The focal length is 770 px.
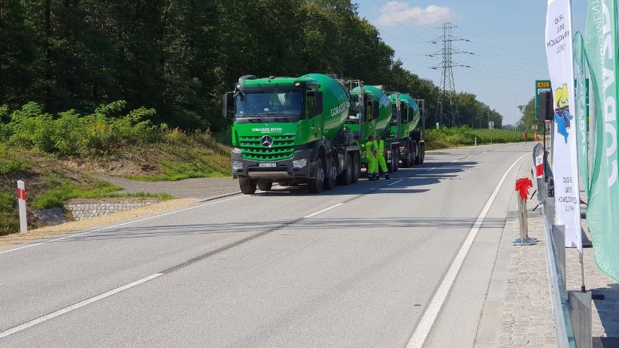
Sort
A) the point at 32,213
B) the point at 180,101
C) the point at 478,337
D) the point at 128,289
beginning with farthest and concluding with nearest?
the point at 180,101 > the point at 32,213 > the point at 128,289 > the point at 478,337

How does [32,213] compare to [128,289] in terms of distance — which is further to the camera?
[32,213]

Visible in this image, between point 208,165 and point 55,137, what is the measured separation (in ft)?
23.1

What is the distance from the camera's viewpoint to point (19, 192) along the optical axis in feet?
57.6

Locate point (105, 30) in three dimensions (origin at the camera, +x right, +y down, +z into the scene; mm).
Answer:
(-12577, -8864, 47552)

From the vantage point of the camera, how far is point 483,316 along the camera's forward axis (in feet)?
25.1

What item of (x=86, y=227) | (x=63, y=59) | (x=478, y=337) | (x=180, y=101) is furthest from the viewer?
(x=180, y=101)

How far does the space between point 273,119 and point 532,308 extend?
15351mm

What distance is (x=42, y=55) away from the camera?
42463mm

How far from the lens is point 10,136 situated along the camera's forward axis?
1191 inches

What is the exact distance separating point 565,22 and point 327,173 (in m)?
17.1

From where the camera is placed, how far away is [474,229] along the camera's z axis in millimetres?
14621

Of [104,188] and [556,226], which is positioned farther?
[104,188]

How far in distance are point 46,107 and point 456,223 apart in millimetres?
31565

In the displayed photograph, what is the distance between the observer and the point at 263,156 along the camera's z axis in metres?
22.6

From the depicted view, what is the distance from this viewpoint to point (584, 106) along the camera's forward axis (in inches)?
278

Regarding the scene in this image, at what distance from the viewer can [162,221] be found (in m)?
16.9

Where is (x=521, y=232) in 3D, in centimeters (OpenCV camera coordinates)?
(341, 94, 1237)

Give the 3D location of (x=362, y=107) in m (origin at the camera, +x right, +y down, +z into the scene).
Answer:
(2.10, -2.61, 30.32)

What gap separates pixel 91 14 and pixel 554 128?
1593 inches

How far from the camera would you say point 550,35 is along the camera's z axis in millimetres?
8539

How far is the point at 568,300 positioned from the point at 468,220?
11384 mm

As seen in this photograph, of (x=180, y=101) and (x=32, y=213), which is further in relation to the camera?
(x=180, y=101)
